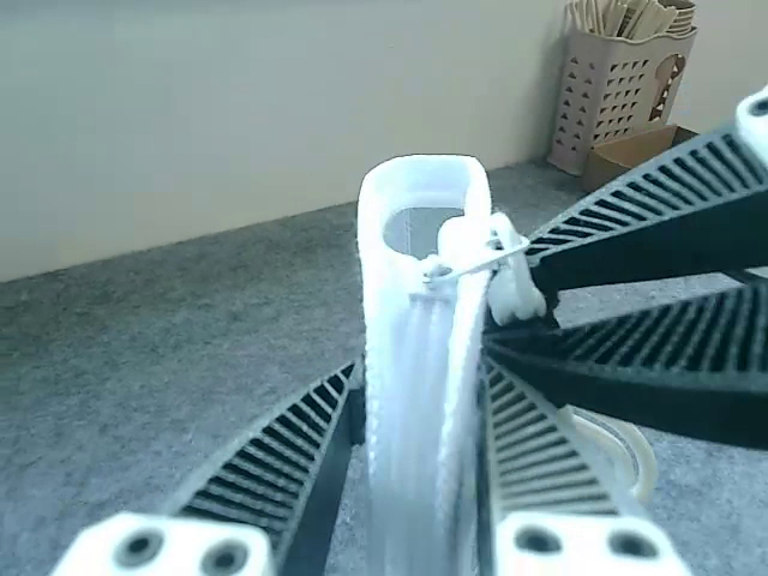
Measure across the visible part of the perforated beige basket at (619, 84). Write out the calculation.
Physical size ≈ 15.8 cm
Edge pixels: (560, 87), (670, 107)
Size in the image = √((670 − 560)² + (107 − 87)²) = 112 px
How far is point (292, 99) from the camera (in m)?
0.558
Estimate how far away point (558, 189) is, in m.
0.681
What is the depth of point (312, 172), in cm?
60.3
